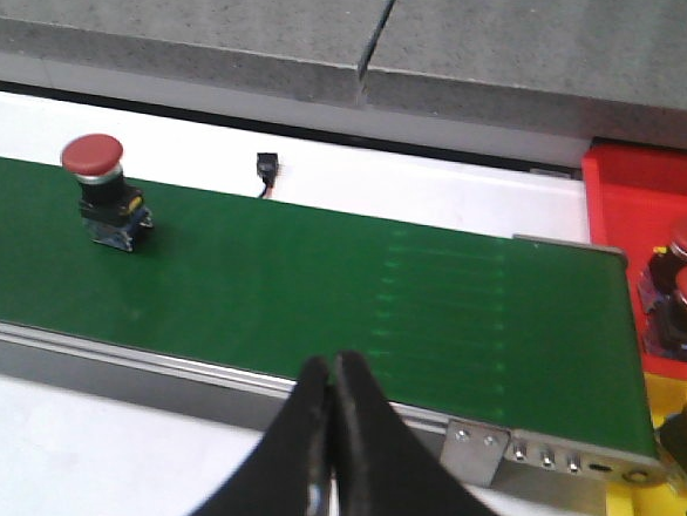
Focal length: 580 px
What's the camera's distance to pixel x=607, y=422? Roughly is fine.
I'd estimate 0.32 metres.

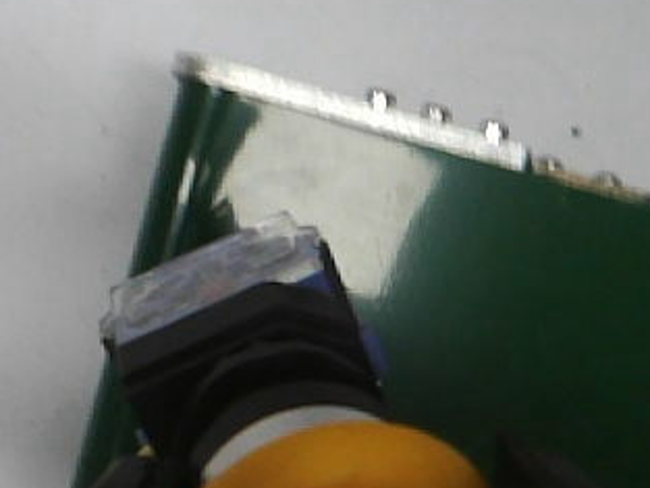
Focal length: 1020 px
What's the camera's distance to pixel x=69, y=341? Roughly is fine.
I'd estimate 0.28 metres.

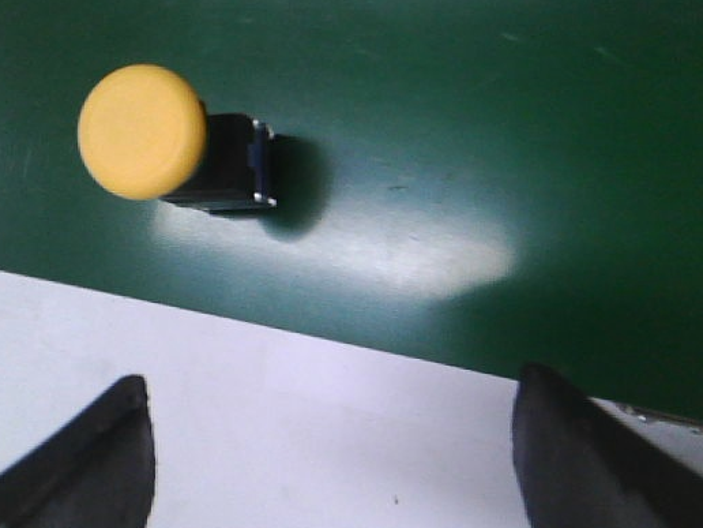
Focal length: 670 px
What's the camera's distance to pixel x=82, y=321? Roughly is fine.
I'd estimate 0.35 metres.

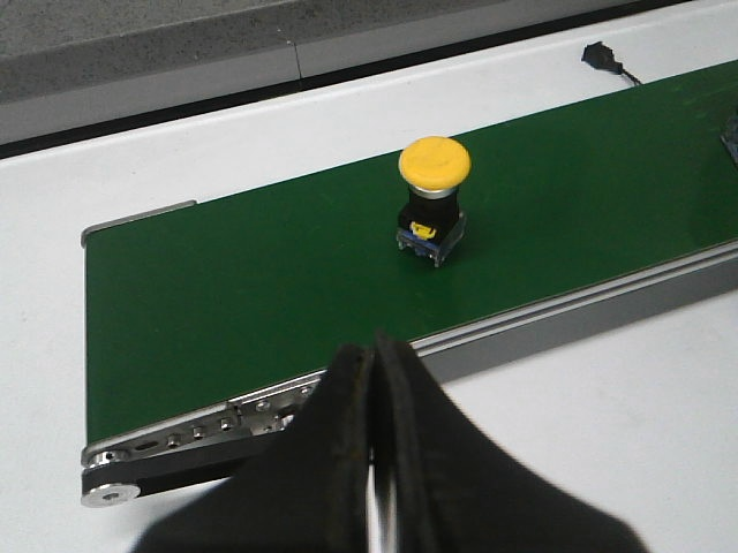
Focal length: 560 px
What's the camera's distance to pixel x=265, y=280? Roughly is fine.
I'd estimate 0.35 metres.

